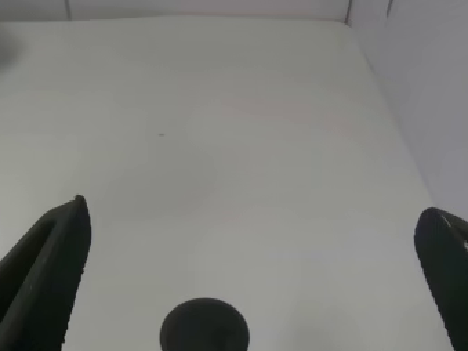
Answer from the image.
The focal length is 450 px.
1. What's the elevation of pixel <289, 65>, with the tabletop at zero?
approximately 0.0 inches
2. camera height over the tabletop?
approximately 10.2 inches
